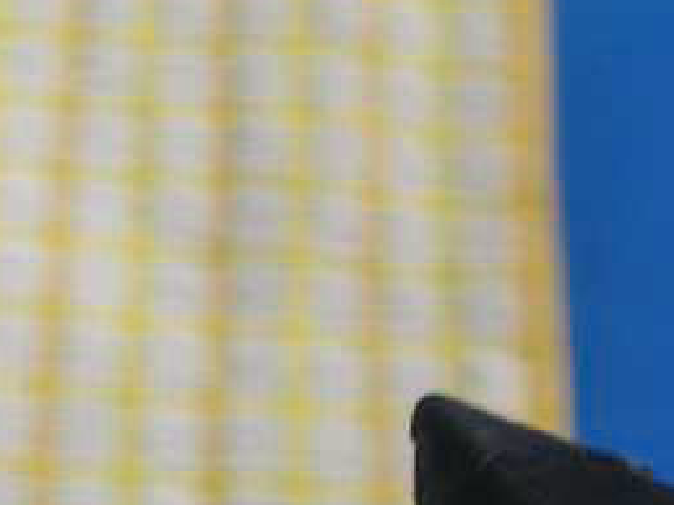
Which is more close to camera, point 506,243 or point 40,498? point 40,498
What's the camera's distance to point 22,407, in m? 0.252
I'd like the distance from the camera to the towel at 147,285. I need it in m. 0.266
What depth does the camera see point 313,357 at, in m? 0.268
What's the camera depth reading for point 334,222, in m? 0.280
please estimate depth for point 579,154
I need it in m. 0.300
